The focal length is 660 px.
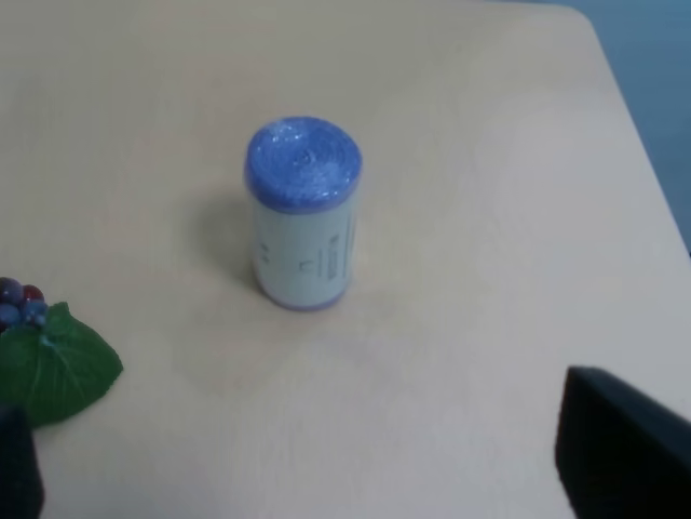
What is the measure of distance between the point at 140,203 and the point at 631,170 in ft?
1.19

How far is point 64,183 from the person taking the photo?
46.2cm

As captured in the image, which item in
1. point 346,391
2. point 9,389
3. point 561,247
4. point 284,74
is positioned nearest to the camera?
point 9,389

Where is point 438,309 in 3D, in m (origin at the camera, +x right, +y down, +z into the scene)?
(0.056, 0.023, 0.427)

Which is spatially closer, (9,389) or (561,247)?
(9,389)

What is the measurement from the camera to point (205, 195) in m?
0.47

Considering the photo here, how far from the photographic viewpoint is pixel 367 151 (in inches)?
19.63

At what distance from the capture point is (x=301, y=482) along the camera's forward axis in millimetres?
360

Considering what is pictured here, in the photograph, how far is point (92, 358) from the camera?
14.60 inches

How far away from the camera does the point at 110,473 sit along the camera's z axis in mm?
357

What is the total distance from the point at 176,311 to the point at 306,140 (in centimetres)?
14.2

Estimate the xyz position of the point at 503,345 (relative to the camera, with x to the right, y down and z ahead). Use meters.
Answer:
(0.095, 0.045, 0.416)

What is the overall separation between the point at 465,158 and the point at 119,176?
0.829ft

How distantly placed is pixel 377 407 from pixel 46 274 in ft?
0.73

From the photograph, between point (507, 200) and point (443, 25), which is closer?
point (507, 200)

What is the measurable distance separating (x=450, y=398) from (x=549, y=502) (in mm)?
76

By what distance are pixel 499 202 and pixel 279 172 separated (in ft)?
0.67

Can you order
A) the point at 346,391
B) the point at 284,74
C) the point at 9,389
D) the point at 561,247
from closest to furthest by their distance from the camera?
the point at 9,389
the point at 346,391
the point at 561,247
the point at 284,74

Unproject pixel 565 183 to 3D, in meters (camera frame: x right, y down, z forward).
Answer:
(0.159, -0.067, 0.495)

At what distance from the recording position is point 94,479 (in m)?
0.35

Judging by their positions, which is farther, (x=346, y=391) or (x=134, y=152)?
(x=134, y=152)

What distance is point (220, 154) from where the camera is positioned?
1.600ft

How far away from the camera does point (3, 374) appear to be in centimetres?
33.0
